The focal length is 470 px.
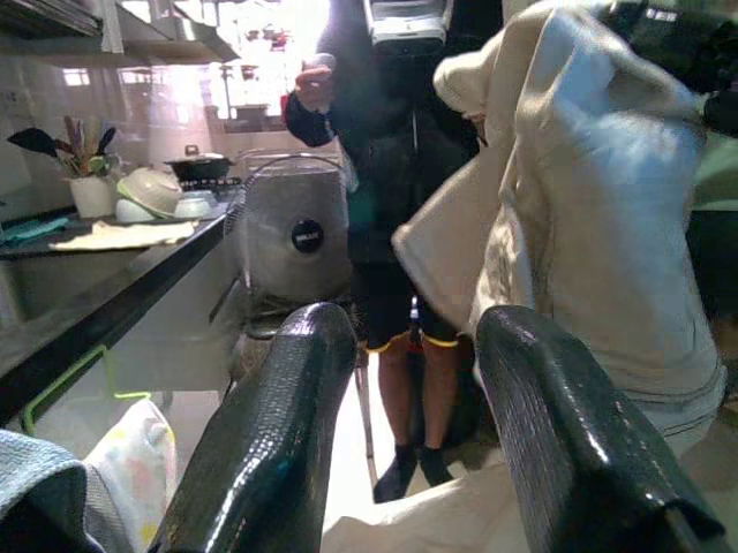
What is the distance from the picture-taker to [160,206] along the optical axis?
1171mm

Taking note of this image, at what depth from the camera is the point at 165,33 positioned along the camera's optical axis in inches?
51.40

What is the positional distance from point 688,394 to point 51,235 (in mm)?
1169

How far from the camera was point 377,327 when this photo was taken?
1092mm

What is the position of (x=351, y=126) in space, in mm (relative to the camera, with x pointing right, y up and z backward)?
(-41, 324, -968)

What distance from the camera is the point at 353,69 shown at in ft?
3.087

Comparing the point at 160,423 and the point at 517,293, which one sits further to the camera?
the point at 160,423

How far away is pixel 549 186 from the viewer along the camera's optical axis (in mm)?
250

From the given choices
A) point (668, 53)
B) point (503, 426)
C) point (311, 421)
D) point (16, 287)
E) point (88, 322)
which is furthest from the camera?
point (16, 287)

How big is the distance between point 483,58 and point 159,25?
1327mm

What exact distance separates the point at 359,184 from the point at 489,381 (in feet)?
3.024

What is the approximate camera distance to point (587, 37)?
23.2 cm

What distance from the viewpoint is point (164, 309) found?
0.835 meters

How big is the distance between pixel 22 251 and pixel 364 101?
740 millimetres

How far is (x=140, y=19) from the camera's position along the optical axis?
1249 millimetres

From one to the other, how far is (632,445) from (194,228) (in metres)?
1.116

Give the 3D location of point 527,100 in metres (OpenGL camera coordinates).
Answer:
(0.082, 0.096, -0.244)

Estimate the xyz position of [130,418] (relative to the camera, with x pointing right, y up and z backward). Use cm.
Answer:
(-29.7, -16.9, -57.7)

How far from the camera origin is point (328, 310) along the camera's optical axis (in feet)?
0.298

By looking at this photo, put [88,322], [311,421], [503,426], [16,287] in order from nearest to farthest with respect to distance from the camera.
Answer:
[311,421], [503,426], [88,322], [16,287]

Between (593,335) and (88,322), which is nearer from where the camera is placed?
(593,335)

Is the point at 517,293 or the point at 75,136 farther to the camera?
the point at 75,136

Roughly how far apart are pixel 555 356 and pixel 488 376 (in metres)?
0.028
